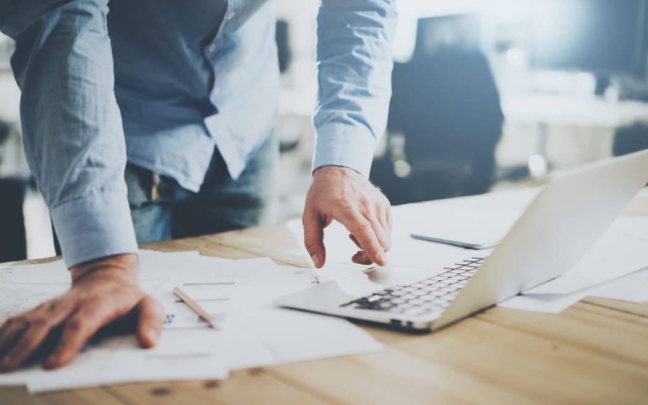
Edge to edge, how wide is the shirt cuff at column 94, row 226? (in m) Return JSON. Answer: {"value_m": 0.100}
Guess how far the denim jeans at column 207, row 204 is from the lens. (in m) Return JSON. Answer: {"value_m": 1.731}
